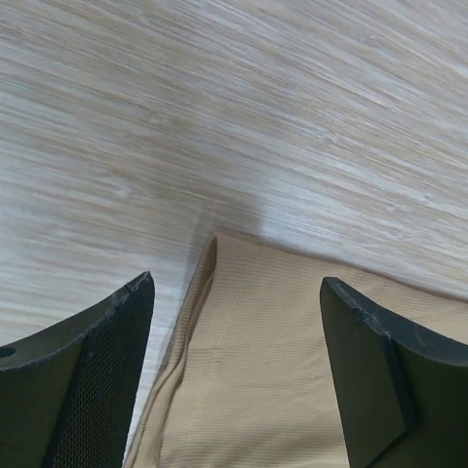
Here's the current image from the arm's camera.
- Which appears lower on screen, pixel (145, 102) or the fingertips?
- the fingertips
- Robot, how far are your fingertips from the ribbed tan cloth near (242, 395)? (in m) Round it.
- 0.09 m
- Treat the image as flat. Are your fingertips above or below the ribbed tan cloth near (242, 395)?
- above
